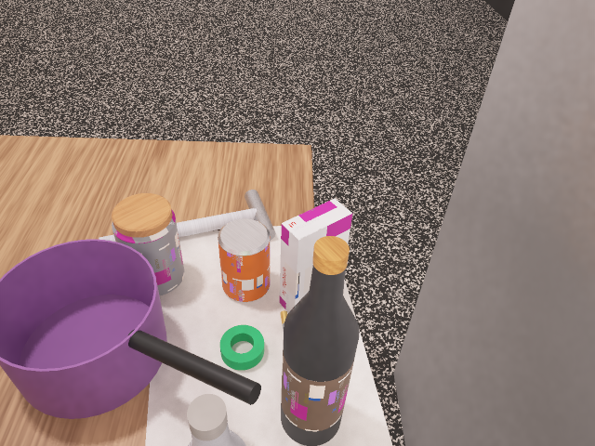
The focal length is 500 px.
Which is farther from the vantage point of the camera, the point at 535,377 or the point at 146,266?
the point at 535,377

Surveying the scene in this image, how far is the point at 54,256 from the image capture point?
66.7 cm

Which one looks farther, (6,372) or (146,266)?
(146,266)

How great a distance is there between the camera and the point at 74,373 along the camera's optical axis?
54.0 centimetres

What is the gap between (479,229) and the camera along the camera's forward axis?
1010mm

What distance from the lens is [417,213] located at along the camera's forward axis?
235.9 centimetres

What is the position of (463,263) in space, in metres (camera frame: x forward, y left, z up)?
(1.093, -0.366, -0.089)

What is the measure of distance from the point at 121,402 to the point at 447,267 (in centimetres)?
82.9

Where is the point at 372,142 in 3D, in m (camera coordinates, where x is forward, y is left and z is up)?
(2.789, -0.421, 0.453)

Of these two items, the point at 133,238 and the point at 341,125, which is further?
the point at 341,125

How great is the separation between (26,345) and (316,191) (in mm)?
1859

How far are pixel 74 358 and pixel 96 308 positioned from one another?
8.2 centimetres

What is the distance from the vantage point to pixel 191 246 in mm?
829

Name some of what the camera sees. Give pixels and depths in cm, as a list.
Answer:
- jar [152,236]: 66.8 cm
- pot [86,321]: 70.7 cm
- bottle [319,349]: 46.3 cm

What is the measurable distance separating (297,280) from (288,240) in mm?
63

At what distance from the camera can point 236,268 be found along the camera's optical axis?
2.272 feet

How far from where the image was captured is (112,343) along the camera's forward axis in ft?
2.238

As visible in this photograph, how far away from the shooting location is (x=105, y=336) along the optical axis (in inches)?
27.14
